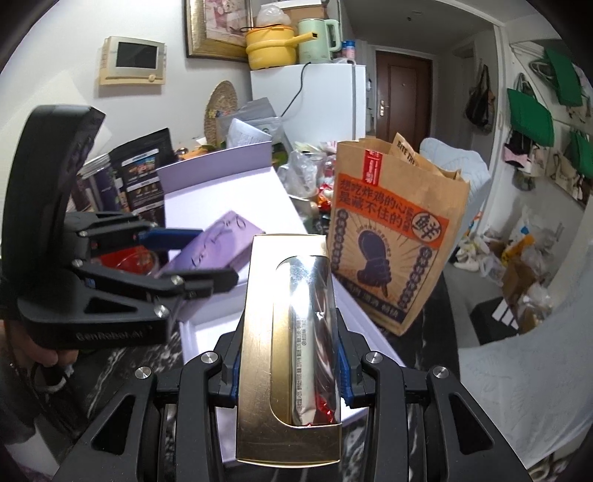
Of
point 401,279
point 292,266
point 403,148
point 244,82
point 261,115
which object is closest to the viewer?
point 292,266

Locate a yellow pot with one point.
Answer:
(272, 46)

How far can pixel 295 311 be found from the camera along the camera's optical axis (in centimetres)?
8.9

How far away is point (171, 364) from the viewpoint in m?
0.272

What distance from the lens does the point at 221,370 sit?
0.247 feet

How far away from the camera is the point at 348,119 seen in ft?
2.719

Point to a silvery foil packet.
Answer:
(311, 326)

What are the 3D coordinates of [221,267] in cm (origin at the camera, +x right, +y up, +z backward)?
(-4.8, -1.0, -14.9)

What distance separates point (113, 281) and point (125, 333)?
0.103 ft

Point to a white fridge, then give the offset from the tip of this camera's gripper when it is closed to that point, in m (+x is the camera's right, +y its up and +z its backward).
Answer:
(315, 100), offset (0.098, 0.681, -0.678)

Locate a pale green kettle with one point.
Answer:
(317, 52)

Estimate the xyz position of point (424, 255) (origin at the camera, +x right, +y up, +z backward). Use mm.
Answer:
(144, -2, -219)

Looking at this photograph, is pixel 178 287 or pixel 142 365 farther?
pixel 142 365

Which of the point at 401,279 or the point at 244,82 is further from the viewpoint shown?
the point at 244,82

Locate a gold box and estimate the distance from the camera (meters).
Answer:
(259, 352), 0.079 meters

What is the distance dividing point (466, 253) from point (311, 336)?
189.4cm

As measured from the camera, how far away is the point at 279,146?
1.926 feet

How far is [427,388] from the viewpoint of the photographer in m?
0.061

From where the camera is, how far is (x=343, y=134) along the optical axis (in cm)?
87.0

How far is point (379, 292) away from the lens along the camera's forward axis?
28.8 centimetres

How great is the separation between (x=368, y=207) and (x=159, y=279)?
222mm

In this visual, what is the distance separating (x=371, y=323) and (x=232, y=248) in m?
0.189
